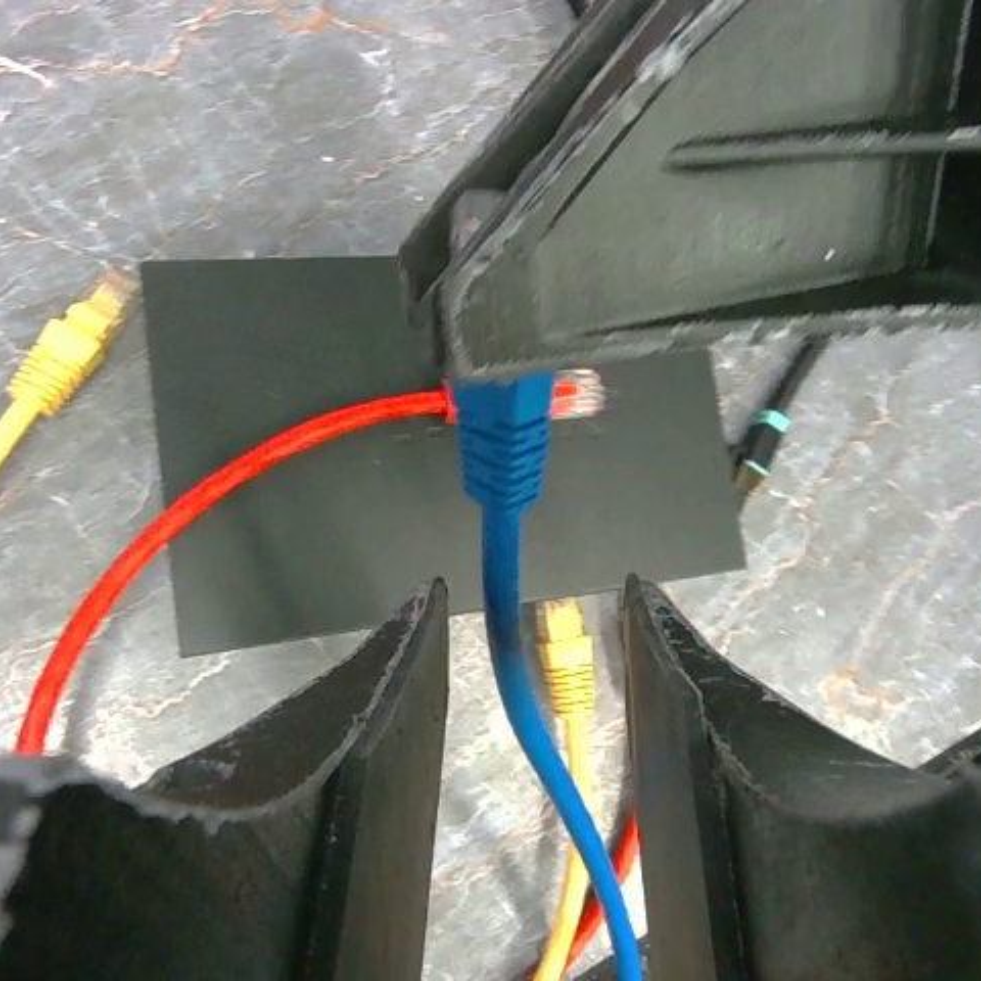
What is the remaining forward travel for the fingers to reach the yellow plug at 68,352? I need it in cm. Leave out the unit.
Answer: 8.9
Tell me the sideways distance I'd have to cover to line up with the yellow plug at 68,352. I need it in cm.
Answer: 12.0 left
